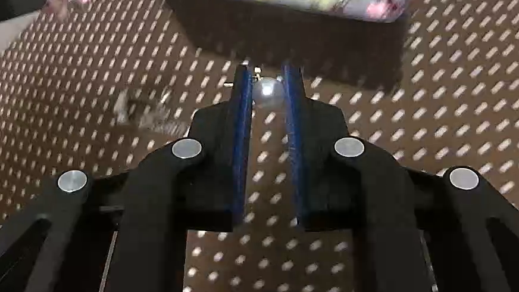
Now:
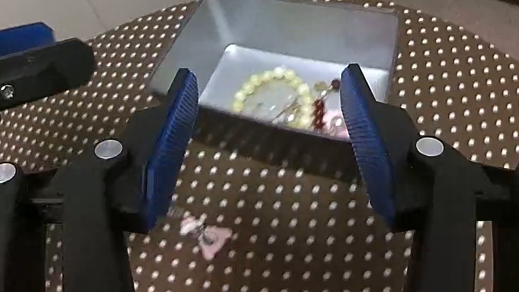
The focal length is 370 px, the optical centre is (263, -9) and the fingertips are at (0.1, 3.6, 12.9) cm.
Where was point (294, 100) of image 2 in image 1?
[314, 2]
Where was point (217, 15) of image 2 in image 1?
out of view
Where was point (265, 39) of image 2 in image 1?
out of view
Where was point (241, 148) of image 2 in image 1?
[253, 55]
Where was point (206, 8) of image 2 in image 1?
out of view
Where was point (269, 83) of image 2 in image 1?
out of view
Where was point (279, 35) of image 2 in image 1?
out of view
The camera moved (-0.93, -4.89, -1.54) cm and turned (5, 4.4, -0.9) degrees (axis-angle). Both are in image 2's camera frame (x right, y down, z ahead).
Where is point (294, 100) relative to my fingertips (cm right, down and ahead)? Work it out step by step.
Match in image 1: (314, 2)
Lens distortion: small
Corrected for the turn = (314, 2) rotated by (-5, -4.4, 0.9) degrees = (285, 35)
Parallax in y = 35 − 100 = -65 px
Pixels from centre = 35 − (-9) = 44 px
Depth = (focal length × move down − pixels from centre × move ahead) ÷ parallax = (370 × (-4.89) − 44 × (-1.54)) ÷ (-65) = (-1809.3 − (-67.76)) ÷ (-65) = -1741.54 ÷ (-65) = 26.8 cm
Right of the camera ≈ 2.3 cm
Down from the camera ≈ 8.2 cm
Offset = (right, down, depth) − fingertips = (2.3, 8.2, 26.8) − (0.1, 3.6, 12.9) = (2.2, 4.6, 13.9) cm
Between the fingers? no
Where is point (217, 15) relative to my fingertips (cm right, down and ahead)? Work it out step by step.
Match in image 1: out of view, so can't triangulate
Depth by eye ≈ 28.9 cm
Right of the camera = (x − centre x) × depth ÷ focal length = (217 − 263) × 28.9 ÷ 370 = -3.6 cm
Down from the camera = (y − centre y) × depth ÷ focal length = (15 − (-9)) × 28.9 ÷ 370 = 1.9 cm
Offset = (right, down, depth) − fingertips = (-3.6, 1.9, 28.9) − (0.1, 3.6, 12.9) = (-3.7, -1.7, 16.0) cm
Between the fingers? no
